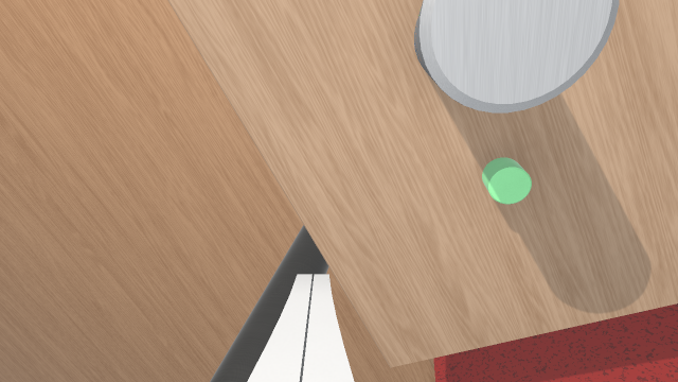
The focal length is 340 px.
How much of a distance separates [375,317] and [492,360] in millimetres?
280

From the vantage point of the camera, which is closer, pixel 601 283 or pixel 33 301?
pixel 601 283

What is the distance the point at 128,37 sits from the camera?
46.91 inches

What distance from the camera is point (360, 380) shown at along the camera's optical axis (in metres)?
1.62

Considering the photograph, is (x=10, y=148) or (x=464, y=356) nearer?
(x=464, y=356)

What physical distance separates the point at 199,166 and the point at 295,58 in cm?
120.0

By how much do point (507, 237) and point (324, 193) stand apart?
15.7 centimetres

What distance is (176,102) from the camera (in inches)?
49.28

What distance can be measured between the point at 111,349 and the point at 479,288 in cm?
227.6

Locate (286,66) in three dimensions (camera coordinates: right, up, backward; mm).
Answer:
(-40, 96, -258)

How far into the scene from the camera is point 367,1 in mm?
232

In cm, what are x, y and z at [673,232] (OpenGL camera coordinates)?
(25.0, -3.1, -25.2)

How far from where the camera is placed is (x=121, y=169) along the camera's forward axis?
1.41 metres

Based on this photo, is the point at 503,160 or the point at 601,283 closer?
the point at 503,160

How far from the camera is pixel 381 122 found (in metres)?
0.26

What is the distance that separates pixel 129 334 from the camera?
1818 millimetres

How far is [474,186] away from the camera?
10.49 inches
